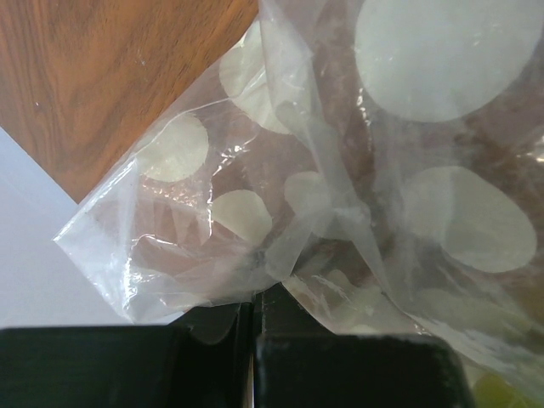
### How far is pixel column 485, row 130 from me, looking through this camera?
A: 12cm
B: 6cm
B

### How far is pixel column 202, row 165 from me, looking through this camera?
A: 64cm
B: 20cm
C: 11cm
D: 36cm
C

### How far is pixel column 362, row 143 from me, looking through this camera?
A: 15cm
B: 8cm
B

